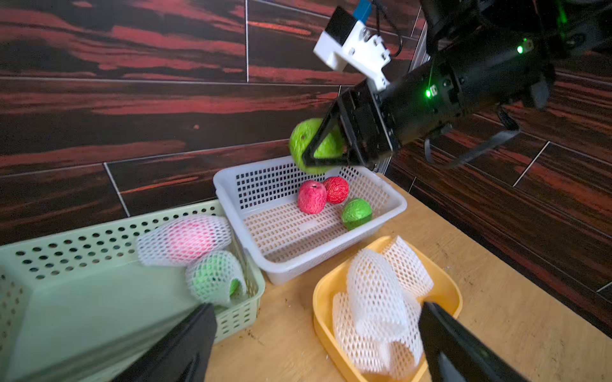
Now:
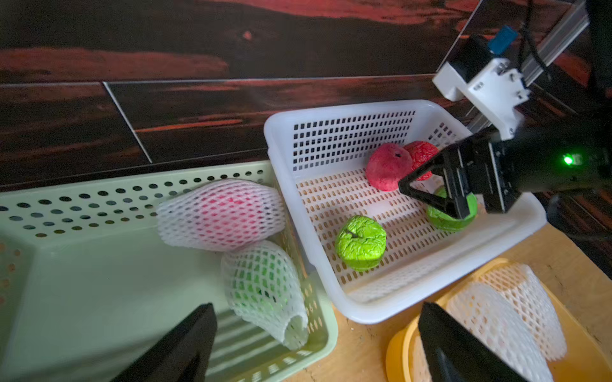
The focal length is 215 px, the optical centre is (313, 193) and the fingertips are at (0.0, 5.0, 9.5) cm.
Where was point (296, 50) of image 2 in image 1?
[229, 130]
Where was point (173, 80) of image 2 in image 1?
[150, 156]
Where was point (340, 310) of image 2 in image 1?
[263, 268]
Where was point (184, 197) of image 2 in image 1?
[156, 229]
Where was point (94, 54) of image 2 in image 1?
[101, 147]
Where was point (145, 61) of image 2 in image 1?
[132, 148]
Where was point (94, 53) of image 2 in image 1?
[101, 147]
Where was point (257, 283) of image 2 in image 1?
[211, 275]
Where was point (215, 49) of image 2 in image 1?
[177, 136]
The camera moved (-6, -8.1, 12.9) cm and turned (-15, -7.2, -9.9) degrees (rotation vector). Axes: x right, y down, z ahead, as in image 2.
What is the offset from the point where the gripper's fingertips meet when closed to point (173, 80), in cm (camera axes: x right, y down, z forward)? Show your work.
In image 1: (150, 156)
Lens distortion: small, but non-square pixels can throw off triangulation
Depth by eye ≈ 21.2 cm
Right of the camera ≈ -13.8 cm
Down from the camera ≈ -10.5 cm
From the fingertips = (right, down, depth) − fingertips = (-13.8, -10.5, 21.2) − (0.0, 5.0, 9.5) = (-13.8, -15.5, 11.7) cm
Between the fingers? no
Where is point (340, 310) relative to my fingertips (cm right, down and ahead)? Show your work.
In image 1: (263, 268)
Lens distortion: small
With the camera's turn undone = (263, 268) rotated by (15, 7.2, 9.9) degrees = (286, 202)
Parallax in y = 202 − 310 = -108 px
Pixels from centre = 202 − 193 = 9 px
Depth = (focal length × move down − pixels from centre × move ahead) / parallax = (215 × (-8.1) − 9 × 12.9) / (-108) = (-1741.5 − 116.1) / (-108) = -1857.6 / (-108) = 17.2 cm
Right of the camera ≈ 2.1 cm
Down from the camera ≈ 8.8 cm
From the fingertips = (right, down, depth) − fingertips = (2.1, 8.8, 17.2) − (0.0, 5.0, 9.5) = (2.1, 3.8, 7.7) cm
Between the fingers? no
